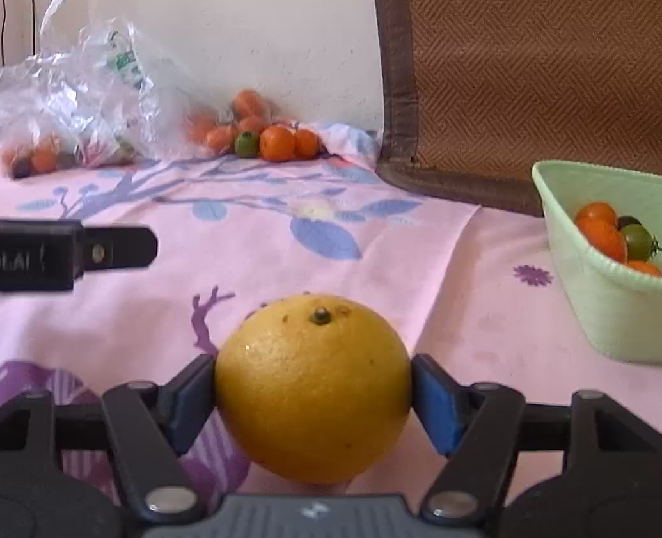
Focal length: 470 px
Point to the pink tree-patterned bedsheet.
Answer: (385, 249)
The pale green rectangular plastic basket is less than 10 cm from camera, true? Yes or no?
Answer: No
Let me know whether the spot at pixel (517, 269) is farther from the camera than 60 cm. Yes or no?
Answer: No
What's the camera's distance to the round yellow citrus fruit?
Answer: ~11 cm
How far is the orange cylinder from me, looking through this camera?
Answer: Not found
